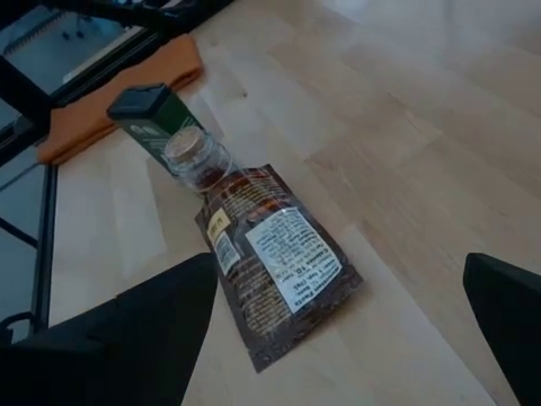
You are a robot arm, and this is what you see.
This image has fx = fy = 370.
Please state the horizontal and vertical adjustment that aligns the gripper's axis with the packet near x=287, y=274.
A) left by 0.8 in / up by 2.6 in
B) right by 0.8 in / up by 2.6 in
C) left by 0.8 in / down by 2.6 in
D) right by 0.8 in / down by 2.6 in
C)
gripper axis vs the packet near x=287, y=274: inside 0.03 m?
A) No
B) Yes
A)
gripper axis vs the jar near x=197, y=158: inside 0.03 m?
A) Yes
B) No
B)
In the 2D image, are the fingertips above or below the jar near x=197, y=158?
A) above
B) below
B)
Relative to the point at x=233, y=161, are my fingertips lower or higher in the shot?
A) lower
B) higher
A)
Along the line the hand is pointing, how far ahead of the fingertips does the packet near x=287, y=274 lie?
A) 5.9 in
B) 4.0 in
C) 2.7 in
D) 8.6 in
B)
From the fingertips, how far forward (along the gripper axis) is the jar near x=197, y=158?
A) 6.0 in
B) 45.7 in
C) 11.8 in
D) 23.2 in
A)
